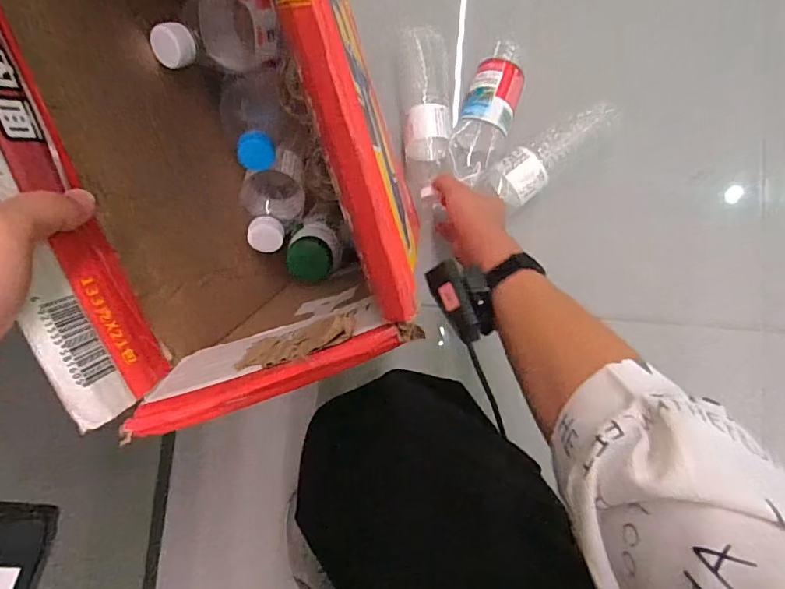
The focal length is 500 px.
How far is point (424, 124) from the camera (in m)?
0.604
